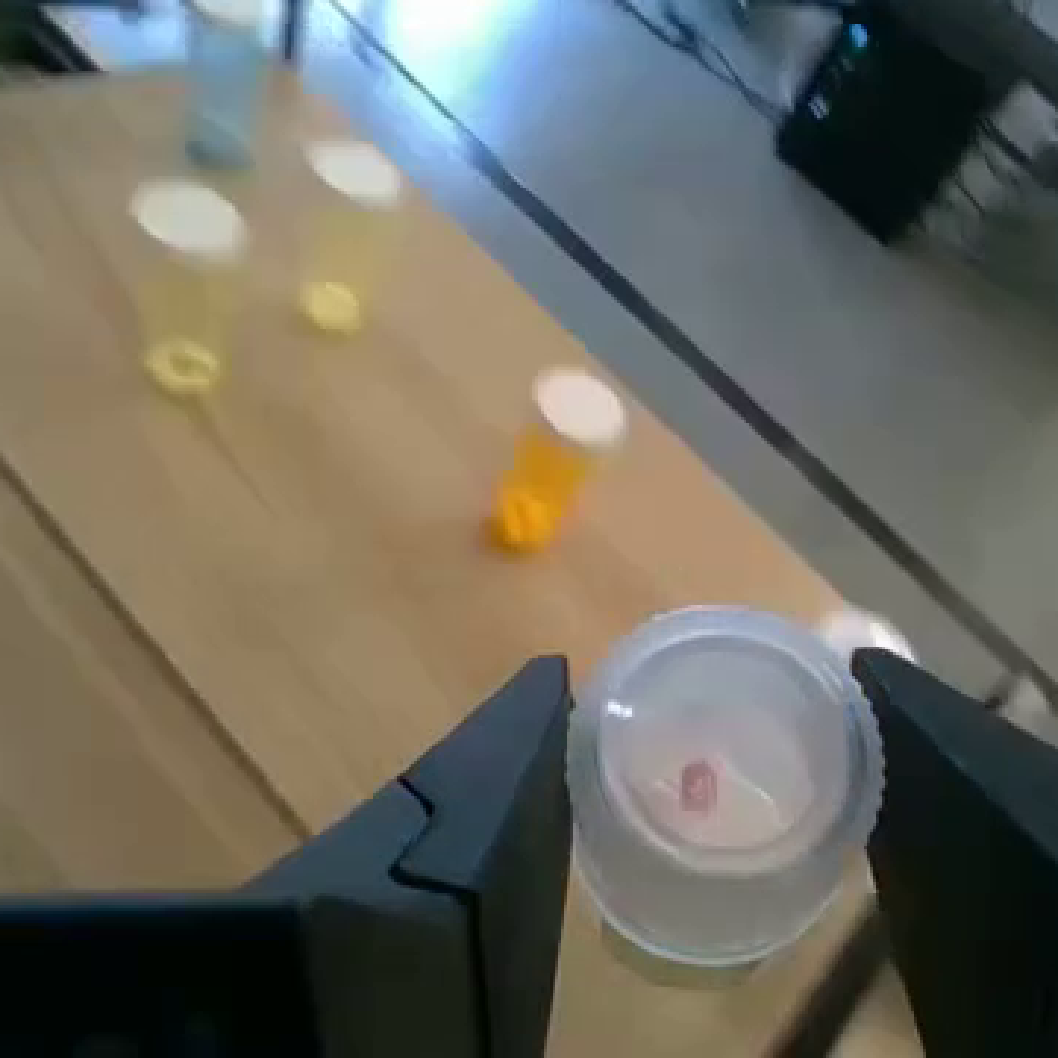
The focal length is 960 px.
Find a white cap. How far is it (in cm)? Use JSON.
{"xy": [580, 407], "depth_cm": 26.8}
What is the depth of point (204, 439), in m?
0.287
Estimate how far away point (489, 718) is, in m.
0.087
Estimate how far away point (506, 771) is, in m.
0.075
